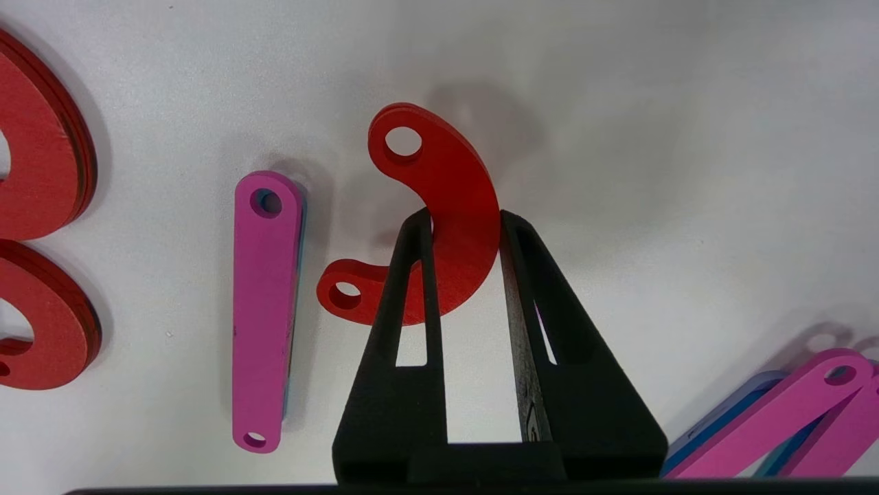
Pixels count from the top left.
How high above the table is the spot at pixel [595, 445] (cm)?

8.6 cm.

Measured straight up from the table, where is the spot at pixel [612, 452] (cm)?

8.7 cm.

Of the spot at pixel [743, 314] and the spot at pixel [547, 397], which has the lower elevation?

The spot at pixel [743, 314].

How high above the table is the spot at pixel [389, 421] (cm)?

8.2 cm.

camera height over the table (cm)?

13.1 cm.

